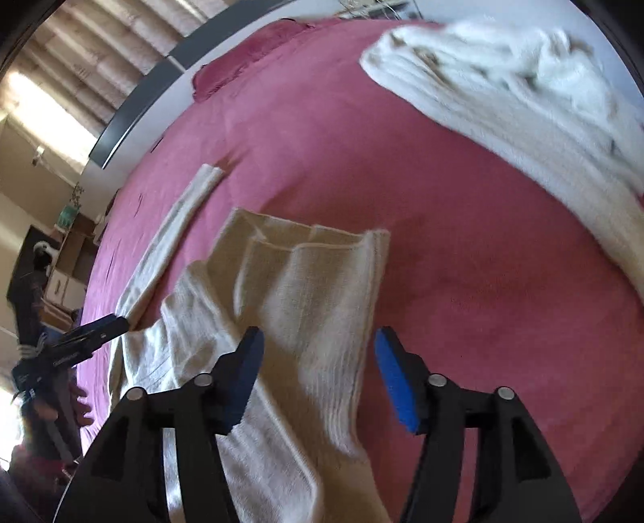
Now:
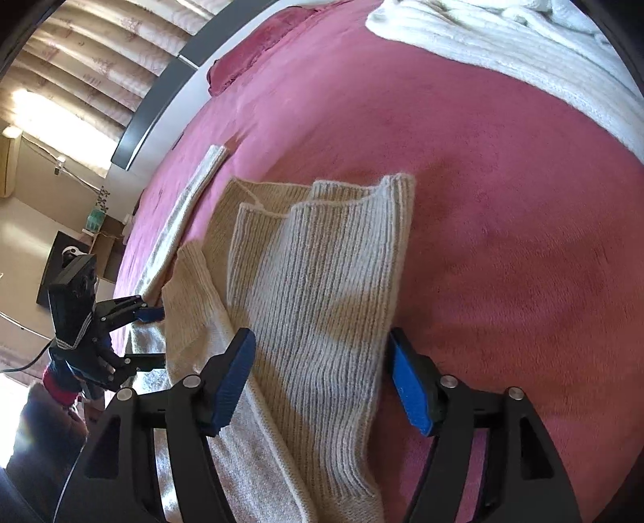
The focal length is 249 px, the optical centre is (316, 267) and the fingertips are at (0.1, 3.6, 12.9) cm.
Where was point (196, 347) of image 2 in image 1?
[203, 356]
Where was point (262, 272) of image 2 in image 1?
[268, 294]
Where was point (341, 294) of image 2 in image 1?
[334, 317]
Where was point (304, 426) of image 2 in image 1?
[306, 413]
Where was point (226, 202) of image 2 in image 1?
[232, 229]
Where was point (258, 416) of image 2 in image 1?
[269, 409]
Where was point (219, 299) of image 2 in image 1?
[227, 314]
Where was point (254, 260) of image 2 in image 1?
[261, 285]
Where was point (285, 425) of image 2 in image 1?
[291, 414]
